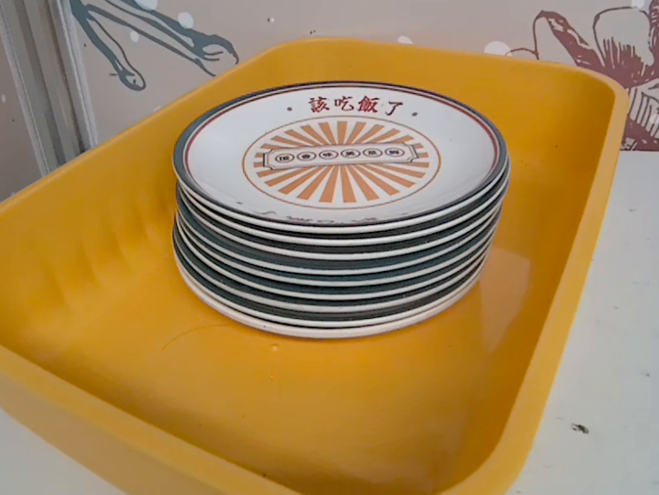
additional distance the spot at pixel <472, 38> beyond the spot at pixel <377, 135>: 88 millimetres
additional distance the spot at pixel <155, 133> beyond the spot at pixel <537, 466>: 104 millimetres
depth of the topmost round white sunburst plate at <340, 166>: 336 millimetres
est. distance the spot at pixel <537, 466> to the topmost round white sunburst plate at <340, 166>: 170 millimetres
